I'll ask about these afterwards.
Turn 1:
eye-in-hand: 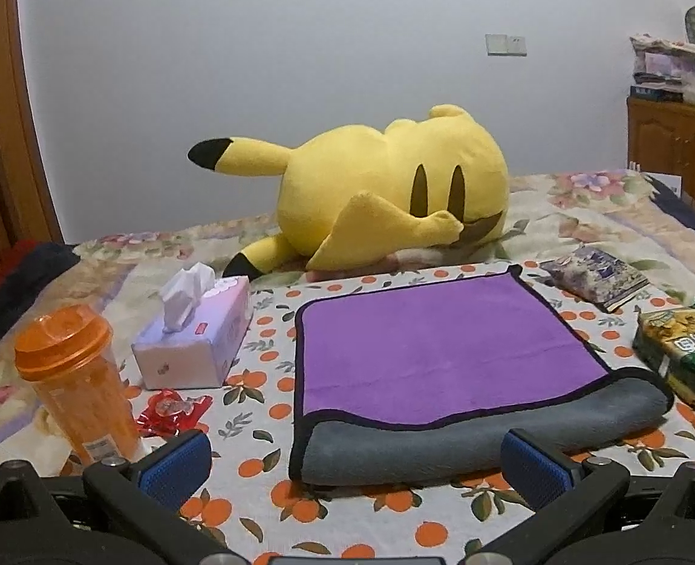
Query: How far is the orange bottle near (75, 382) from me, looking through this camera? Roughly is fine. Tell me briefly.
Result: Roughly 271 mm from the viewpoint.
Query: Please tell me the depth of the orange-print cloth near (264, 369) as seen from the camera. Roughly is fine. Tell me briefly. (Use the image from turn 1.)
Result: Around 449 mm.
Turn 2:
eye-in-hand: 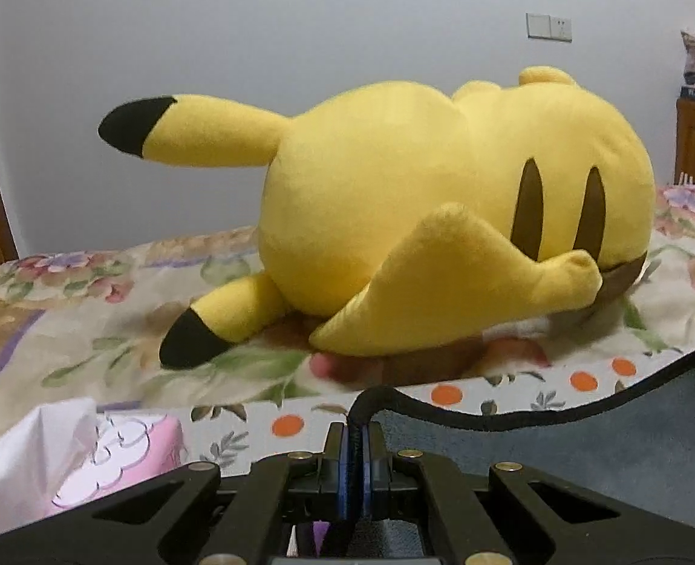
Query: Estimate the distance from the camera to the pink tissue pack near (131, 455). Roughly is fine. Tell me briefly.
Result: Close to 176 mm.
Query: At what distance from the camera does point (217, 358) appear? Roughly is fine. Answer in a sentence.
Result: The camera is 394 mm from point (217, 358).
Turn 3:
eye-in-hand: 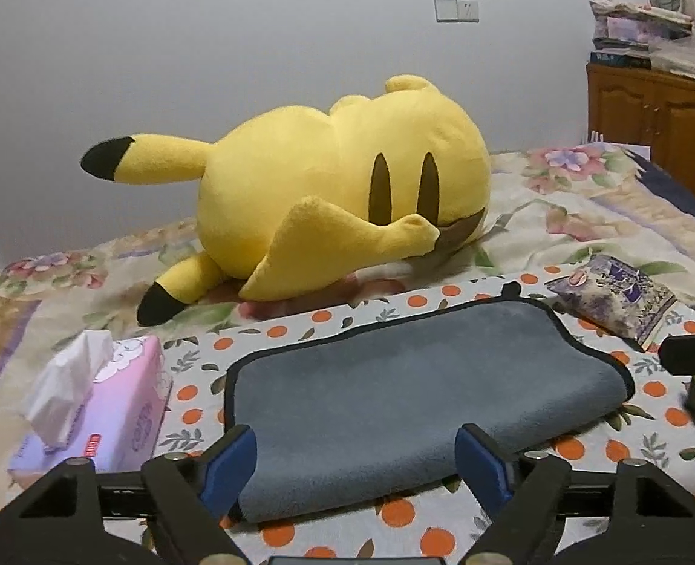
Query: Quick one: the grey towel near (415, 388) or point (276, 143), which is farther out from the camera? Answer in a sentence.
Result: The farther one is point (276, 143).
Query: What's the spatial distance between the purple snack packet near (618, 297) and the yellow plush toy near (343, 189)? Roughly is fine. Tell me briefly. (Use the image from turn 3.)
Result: Around 325 mm, point to point.
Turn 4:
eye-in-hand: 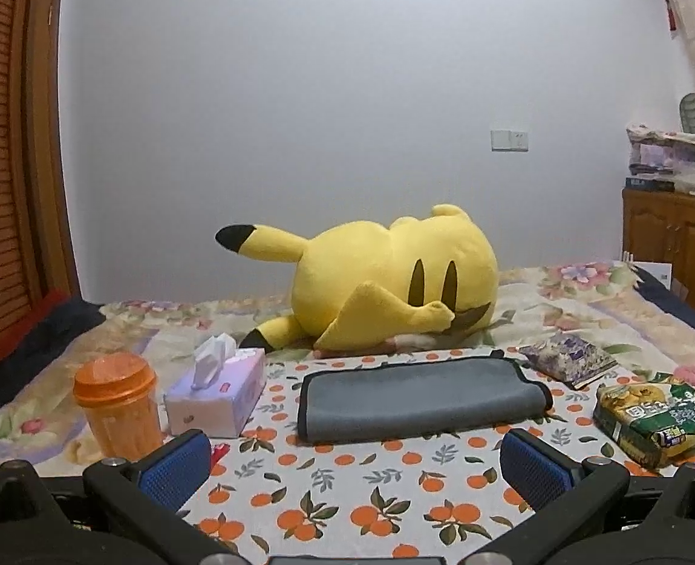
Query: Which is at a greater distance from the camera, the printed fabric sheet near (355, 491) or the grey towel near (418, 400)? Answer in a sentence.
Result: The grey towel sits farther back.
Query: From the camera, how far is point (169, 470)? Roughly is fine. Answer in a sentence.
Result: Point (169, 470) sits about 109 mm away.
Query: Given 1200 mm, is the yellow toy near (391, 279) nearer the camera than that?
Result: Yes.
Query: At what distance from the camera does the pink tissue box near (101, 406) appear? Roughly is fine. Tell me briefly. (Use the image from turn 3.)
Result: Around 283 mm.
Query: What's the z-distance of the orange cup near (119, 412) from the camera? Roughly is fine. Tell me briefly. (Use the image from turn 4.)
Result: Looks like 345 mm.
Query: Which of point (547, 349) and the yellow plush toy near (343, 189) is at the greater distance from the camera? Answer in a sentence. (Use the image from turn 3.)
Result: The yellow plush toy near (343, 189) is further away.
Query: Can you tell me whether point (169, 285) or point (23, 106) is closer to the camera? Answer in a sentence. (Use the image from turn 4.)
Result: Point (23, 106) is nearer.
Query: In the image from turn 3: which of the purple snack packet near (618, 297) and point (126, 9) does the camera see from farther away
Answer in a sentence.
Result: Point (126, 9) is more distant.
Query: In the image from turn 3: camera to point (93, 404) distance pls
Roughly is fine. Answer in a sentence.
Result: That's 284 mm.
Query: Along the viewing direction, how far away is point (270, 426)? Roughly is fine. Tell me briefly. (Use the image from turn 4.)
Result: Roughly 523 mm.
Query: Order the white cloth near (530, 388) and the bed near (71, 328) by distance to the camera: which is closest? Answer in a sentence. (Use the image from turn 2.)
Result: The white cloth is nearer the lens.
